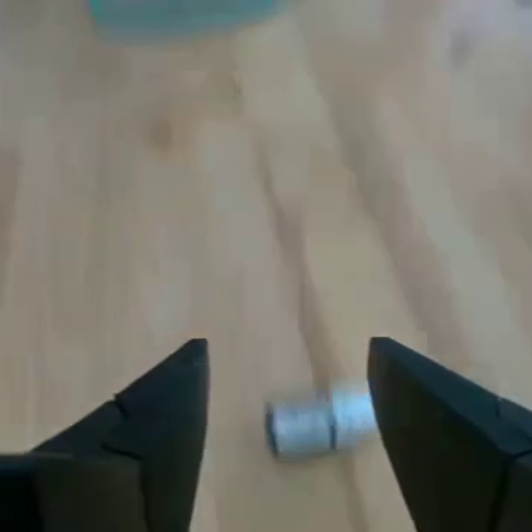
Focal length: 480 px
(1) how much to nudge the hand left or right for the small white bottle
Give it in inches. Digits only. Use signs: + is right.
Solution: 0.7
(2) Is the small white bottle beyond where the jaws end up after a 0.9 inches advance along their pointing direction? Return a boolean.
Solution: true
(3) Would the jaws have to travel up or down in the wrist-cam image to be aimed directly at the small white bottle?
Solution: down
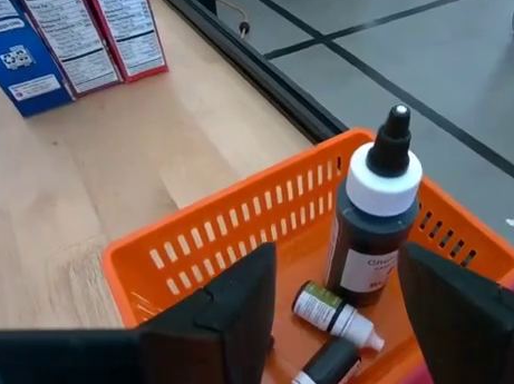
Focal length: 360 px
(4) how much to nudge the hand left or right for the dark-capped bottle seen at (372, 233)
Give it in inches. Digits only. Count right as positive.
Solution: 0.7
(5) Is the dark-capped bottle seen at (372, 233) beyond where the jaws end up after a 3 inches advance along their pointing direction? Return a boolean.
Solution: false
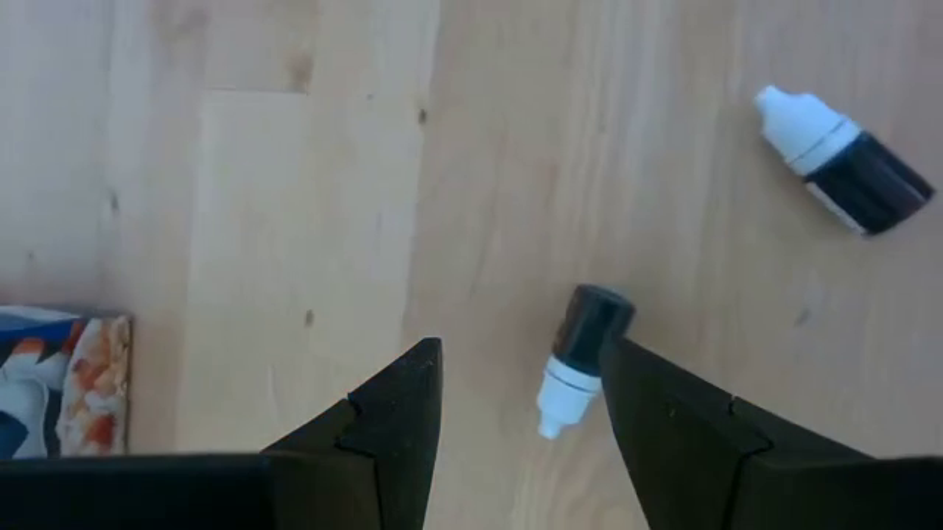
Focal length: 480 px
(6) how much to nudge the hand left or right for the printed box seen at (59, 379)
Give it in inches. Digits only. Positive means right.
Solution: -6.2
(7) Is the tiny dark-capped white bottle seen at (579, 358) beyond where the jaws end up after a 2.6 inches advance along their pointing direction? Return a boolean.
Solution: false
